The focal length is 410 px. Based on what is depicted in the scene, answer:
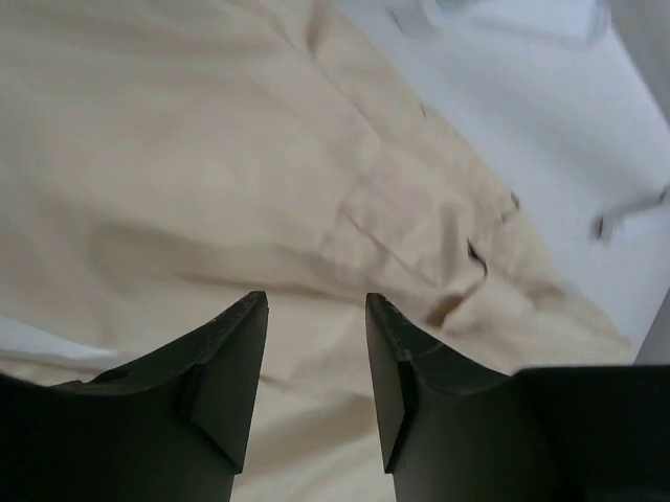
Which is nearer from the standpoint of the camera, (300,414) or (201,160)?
(201,160)

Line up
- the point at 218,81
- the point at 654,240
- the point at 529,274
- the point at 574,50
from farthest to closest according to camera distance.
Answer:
the point at 654,240, the point at 529,274, the point at 574,50, the point at 218,81

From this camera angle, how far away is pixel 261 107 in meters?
0.227

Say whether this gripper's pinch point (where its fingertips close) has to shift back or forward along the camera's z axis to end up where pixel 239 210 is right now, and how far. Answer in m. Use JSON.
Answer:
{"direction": "forward", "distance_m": 0.086}

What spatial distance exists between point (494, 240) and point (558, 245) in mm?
111

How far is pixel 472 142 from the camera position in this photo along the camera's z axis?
1.055 feet

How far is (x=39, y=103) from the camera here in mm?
177

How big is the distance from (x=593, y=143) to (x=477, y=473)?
45.6 cm

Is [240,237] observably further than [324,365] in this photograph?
No

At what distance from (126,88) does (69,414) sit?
191mm

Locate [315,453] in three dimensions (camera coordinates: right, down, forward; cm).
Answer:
(-1.3, 16.2, 31.8)

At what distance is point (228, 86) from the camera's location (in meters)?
0.215

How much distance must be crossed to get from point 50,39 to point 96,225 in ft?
0.270

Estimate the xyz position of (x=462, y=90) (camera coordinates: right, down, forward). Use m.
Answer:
(0.098, -0.121, 0.302)

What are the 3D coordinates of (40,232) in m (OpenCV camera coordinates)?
(-0.135, -0.008, 0.186)

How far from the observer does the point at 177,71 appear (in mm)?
201

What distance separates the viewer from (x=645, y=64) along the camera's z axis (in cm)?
41.7

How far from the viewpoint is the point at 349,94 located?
0.253 meters

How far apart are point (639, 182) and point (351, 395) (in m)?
0.439

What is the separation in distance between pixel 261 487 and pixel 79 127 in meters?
0.271

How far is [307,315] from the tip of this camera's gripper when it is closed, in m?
0.120

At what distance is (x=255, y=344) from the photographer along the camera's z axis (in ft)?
0.444

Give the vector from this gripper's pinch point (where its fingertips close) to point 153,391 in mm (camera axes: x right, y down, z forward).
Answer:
(-21, 5, -89)

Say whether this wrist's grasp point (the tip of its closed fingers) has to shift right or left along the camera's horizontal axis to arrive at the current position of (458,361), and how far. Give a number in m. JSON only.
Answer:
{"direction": "right", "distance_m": 0.032}

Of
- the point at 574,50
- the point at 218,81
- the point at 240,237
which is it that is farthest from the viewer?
the point at 574,50

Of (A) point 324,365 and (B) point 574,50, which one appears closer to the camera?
(A) point 324,365

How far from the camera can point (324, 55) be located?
0.238 meters
